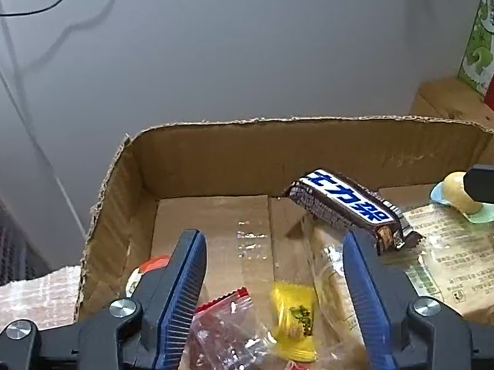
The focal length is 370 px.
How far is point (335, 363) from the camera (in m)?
0.163
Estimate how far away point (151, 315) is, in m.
0.075
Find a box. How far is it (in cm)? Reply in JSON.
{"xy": [223, 160], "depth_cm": 23.7}
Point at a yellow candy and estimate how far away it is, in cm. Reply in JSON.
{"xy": [295, 320], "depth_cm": 18.0}
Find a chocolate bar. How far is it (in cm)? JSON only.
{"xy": [350, 210], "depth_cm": 18.3}
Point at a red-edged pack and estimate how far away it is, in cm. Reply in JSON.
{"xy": [232, 349], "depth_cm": 14.0}
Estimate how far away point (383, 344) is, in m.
0.071
